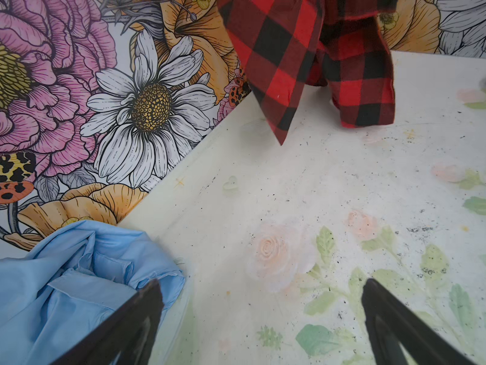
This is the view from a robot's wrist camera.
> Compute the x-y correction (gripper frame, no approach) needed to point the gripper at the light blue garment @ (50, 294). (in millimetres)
Left: 305 mm / down: 186 mm.
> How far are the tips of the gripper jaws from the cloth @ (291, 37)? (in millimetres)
About 317 mm.
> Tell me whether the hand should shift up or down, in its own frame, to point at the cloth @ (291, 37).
Up.
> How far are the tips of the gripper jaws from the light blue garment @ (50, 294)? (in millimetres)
About 381 mm.
